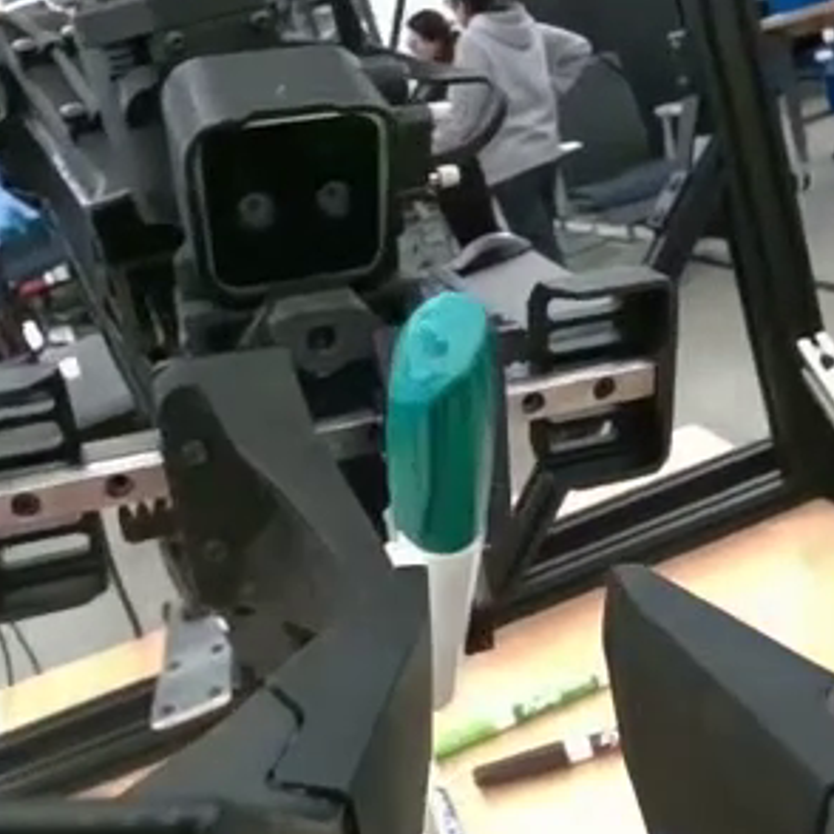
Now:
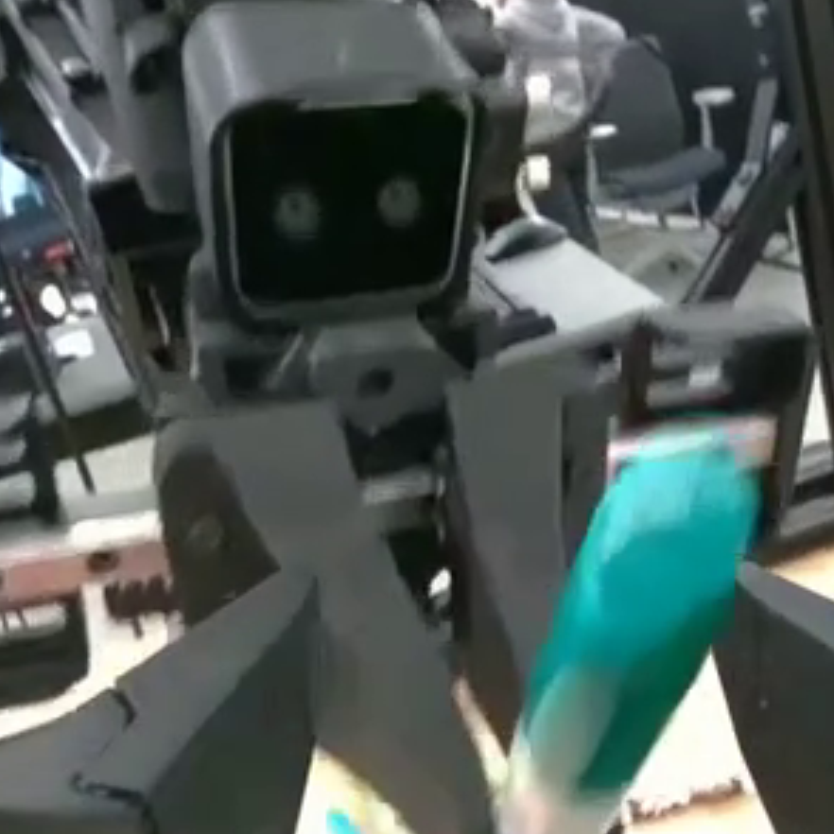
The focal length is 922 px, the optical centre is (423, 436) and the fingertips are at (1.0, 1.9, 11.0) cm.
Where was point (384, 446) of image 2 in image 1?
[333, 393]
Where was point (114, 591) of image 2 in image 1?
[127, 514]
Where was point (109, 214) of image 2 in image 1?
[107, 231]
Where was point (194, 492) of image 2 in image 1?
[184, 419]
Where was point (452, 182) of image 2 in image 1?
[373, 181]
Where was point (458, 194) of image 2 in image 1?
[379, 190]
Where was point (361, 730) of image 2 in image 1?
[332, 612]
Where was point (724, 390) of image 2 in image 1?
[612, 338]
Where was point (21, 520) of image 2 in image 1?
[52, 461]
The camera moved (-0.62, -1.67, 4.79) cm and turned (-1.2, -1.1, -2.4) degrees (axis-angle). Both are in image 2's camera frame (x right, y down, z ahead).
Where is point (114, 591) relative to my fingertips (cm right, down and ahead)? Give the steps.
Match in image 1: (127, 514)
Lens distortion: small
With the camera's turn undone = (127, 514) rotated by (1.2, 1.1, 2.4) degrees = (144, 482)
Shift in y = 482 - 591 = -109 px
Pixels from centre = 482 - 436 = 46 px
Depth = (focal length * move down - pixels from centre * move ahead) / shift = (922 * (-1.67) - 46 * 4.79) / (-109) = (-1539.74 - 220.34) / (-109) = -1760.08 / (-109) = 16.1 cm
Right of the camera = (x - centre x) * depth / focal length = (114 - 423) * 16.1 / 922 = -5.4 cm
Down from the camera = (y - centre y) * depth / focal length = (591 - 436) * 16.1 / 922 = 2.7 cm
From the fingertips = (right, down, depth) - fingertips = (-5.4, 2.7, 16.1) - (1.0, 1.9, 11.0) = (-6.4, 0.8, 5.1) cm
Would closing now pinch that exact spot? no
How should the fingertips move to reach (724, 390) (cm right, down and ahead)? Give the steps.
Match in image 1: (612, 338)
Lens distortion: small
With the camera's turn undone = (612, 338) rotated by (1.2, 1.1, 2.4) degrees = (635, 326)
Shift in x = 635 - 724 = -89 px
Pixels from centre = 635 - 423 = 212 px
Depth = (focal length * move right - pixels from centre * move ahead) / shift = (922 * (-0.62) - 212 * 4.79) / (-89) = (-571.64 - 1015.48) / (-89) = -1587.12 / (-89) = 17.8 cm
Right of the camera = (x - centre x) * depth / focal length = (724 - 423) * 17.8 / 922 = 5.8 cm
Down from the camera = (y - centre y) * depth / focal length = (390 - 436) * 17.8 / 922 = -0.9 cm
From the fingertips = (right, down, depth) - fingertips = (5.8, -0.9, 17.8) - (1.0, 1.9, 11.0) = (4.8, -2.8, 6.8) cm
Would closing now pinch that exact spot? no
